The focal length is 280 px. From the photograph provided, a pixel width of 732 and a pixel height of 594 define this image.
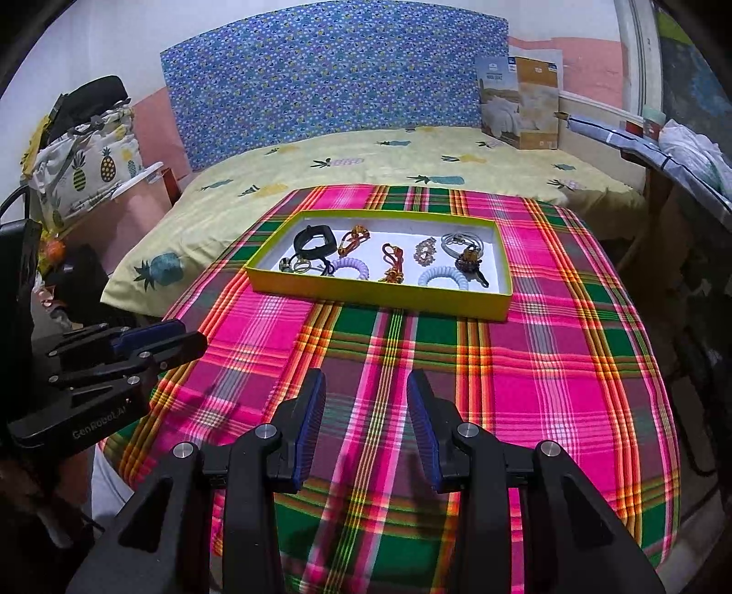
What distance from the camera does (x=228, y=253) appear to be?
0.39 meters

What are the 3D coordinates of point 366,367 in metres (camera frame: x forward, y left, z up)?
(0.228, -0.002, -0.049)

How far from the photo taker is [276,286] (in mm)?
296

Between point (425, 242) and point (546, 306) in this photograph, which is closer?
point (546, 306)

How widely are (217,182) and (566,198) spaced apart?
1291 mm

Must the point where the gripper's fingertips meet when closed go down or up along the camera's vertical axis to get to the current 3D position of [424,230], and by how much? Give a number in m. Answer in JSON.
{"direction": "up", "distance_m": 0.139}

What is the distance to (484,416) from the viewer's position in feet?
0.60

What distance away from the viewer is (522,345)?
0.22m

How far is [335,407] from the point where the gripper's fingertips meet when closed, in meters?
0.09

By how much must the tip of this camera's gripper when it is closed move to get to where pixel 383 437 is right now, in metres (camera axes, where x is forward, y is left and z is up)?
(0.052, -0.012, -0.055)

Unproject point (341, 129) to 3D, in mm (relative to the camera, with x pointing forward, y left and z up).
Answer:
(1299, 121, 952)

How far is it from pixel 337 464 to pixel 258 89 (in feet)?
5.25

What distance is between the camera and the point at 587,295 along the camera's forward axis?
256mm

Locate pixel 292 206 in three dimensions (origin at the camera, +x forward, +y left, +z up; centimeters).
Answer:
(48.7, 13.2, 18.5)

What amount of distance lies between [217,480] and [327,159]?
1139 millimetres

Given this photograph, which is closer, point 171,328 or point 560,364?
point 171,328

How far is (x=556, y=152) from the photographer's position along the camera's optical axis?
1.06m

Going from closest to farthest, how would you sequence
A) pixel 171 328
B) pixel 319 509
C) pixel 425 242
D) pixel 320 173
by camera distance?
pixel 319 509 → pixel 171 328 → pixel 425 242 → pixel 320 173

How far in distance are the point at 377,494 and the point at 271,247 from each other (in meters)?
0.30

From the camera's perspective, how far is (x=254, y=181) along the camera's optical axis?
35.66 inches

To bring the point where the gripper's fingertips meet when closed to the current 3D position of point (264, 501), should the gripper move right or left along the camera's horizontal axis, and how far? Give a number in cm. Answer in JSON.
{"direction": "left", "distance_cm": 2.5}

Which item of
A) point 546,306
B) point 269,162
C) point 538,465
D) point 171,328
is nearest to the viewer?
point 538,465

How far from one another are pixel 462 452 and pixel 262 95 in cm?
161.5

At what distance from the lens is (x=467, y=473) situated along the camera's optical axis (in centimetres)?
6.4

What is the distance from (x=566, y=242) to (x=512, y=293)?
221 millimetres

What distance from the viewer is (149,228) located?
854 millimetres

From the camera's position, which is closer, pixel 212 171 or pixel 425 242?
pixel 425 242
